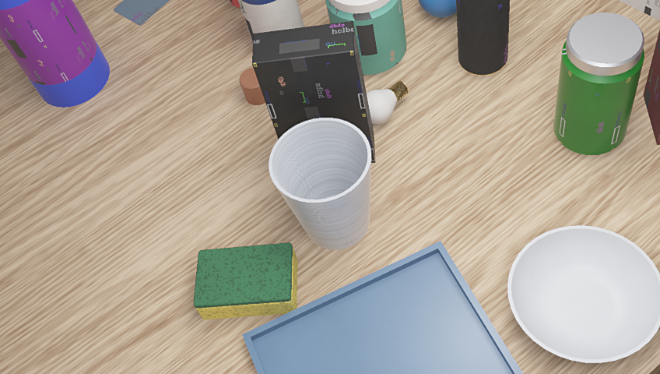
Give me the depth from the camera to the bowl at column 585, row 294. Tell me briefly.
70.5 centimeters, roughly.

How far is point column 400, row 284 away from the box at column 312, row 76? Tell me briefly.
20.6 centimeters or so.

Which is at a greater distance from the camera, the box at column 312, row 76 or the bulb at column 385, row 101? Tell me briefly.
The bulb is farther.

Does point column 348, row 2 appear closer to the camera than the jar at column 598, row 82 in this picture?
no

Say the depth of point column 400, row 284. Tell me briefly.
74.0 centimeters from the camera.

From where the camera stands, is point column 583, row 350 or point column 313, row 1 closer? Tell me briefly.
Point column 583, row 350 is closest.

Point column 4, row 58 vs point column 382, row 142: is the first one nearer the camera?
no

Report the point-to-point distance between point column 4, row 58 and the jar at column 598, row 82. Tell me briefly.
They're about 71.1 centimeters apart.

